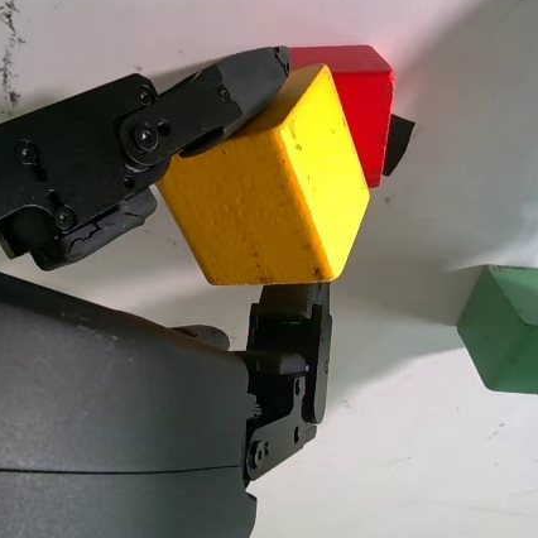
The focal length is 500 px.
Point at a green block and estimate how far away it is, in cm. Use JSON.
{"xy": [531, 328], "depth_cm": 23.3}
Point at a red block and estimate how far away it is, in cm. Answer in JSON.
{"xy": [363, 94], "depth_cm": 18.3}
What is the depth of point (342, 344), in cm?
30.5
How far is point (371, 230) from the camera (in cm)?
26.5
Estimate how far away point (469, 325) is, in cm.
28.0
